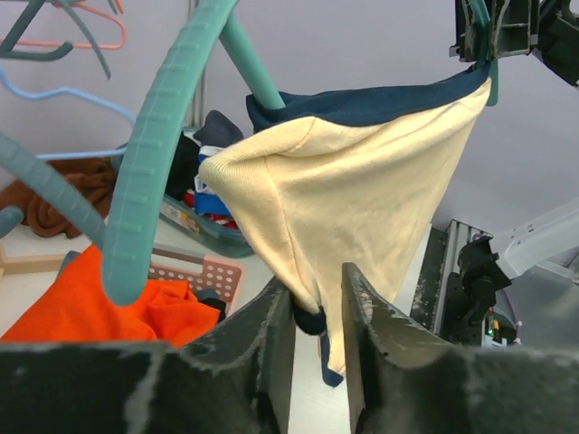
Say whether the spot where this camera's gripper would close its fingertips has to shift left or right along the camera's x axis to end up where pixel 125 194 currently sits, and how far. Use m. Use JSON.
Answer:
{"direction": "left", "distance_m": 0.045}

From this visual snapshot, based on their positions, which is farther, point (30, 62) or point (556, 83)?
point (556, 83)

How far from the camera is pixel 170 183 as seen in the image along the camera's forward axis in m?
0.695

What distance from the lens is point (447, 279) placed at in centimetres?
75.3

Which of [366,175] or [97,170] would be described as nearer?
[366,175]

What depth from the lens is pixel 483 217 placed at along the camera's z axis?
0.905 m

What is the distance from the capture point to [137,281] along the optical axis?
3.34 inches

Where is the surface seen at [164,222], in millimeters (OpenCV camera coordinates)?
(-232, 11, 752)

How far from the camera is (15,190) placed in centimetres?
68.6

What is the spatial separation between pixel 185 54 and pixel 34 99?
2.377 ft

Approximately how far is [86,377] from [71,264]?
51.9 cm

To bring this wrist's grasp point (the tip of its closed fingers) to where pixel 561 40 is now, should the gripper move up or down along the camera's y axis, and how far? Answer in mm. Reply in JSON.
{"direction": "up", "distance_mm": 209}

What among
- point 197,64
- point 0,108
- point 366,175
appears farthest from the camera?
point 0,108

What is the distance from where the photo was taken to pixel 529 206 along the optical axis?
0.846 meters

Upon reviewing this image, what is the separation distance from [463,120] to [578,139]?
2.278ft

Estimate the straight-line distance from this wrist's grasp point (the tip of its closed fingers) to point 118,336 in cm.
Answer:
37.3

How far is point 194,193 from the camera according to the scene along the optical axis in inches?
26.88

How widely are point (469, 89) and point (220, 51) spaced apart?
83.9 cm

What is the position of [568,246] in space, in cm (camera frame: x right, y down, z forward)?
(40.3, 4.3, 52.8)

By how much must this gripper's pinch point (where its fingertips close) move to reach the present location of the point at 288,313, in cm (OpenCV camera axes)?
(-1.1, 1.1, -2.7)

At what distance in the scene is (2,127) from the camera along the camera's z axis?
654mm

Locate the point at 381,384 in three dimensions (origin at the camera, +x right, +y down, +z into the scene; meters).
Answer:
(0.015, 0.028, 0.063)

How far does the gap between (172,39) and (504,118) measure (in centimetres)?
76.0

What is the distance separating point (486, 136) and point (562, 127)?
144 mm

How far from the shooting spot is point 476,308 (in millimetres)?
623

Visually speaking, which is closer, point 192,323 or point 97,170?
point 192,323

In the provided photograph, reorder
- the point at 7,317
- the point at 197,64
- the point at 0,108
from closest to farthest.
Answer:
1. the point at 197,64
2. the point at 7,317
3. the point at 0,108
